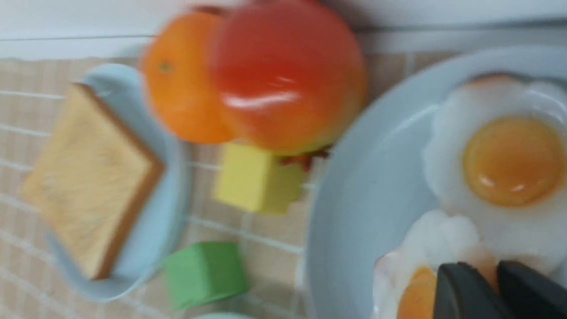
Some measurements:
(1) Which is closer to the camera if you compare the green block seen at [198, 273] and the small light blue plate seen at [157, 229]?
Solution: green block
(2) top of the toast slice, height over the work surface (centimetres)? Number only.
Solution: 3.2
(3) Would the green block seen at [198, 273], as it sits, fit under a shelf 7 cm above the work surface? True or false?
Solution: True.
